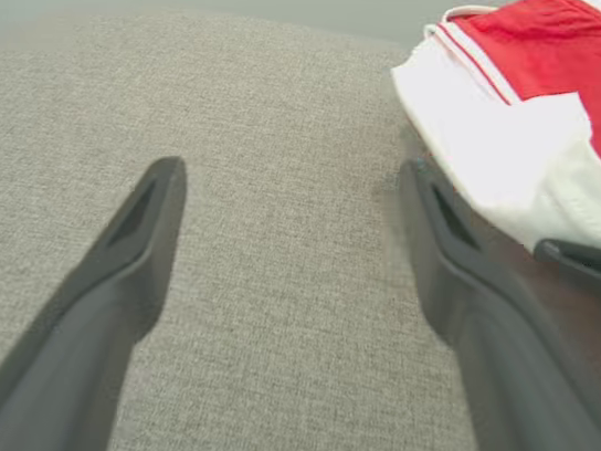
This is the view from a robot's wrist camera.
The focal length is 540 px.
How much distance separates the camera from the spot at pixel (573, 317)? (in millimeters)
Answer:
227 millimeters
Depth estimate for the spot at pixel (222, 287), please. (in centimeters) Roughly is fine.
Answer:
22 centimeters
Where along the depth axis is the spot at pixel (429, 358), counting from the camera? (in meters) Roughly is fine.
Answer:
0.21 meters
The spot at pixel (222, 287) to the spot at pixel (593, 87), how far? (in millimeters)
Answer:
170 millimeters
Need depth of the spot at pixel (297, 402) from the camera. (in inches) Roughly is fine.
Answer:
8 inches
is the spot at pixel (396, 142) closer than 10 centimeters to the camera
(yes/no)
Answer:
no
